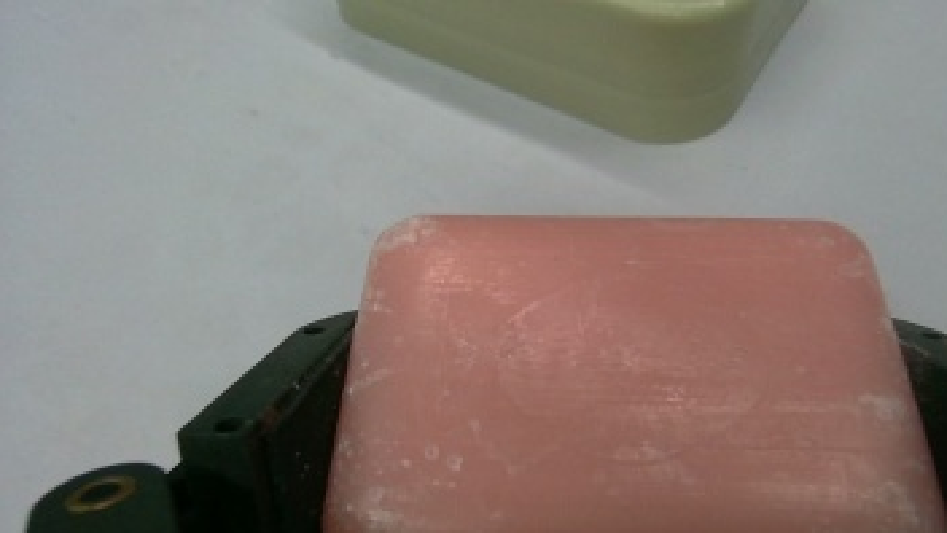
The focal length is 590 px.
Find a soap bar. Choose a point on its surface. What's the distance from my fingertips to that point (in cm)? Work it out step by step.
Where the fingertips would meet: pixel (609, 367), depth ≈ 11.2 cm
Soap bar: pixel (630, 423), depth ≈ 7.0 cm
Ahead = object depth − fingertip depth = 7.0 − 11.2 = -4.2 cm
Right of the fingertips ≈ -0.1 cm
Down from the fingertips ≈ 0.4 cm
Distance = √(ahead² + right² + down²) = √((-4.2)² + (-0.1)² + 0.4²) = 4.2 cm
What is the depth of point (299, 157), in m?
0.144
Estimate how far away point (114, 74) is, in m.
0.162
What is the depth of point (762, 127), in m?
0.141
